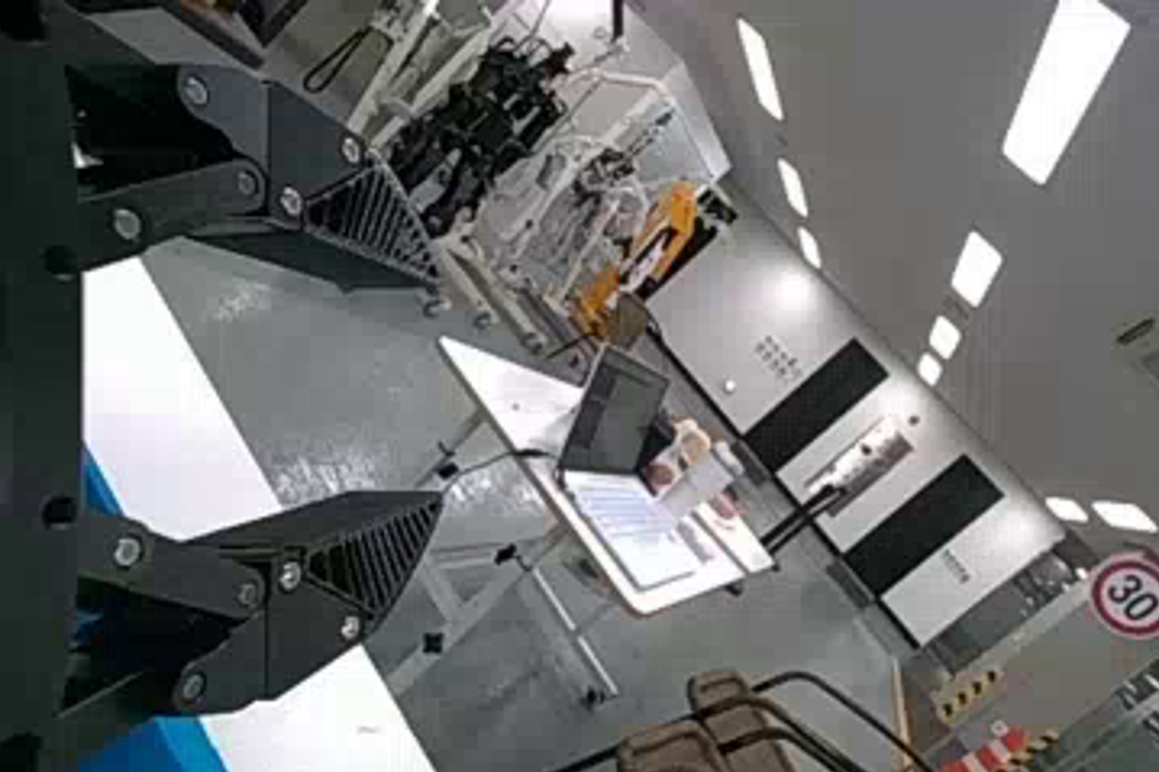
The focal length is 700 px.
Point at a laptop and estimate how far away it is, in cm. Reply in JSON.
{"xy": [621, 395], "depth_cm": 130.9}
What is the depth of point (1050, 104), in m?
2.846
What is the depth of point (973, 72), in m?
3.368
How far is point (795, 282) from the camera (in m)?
8.870
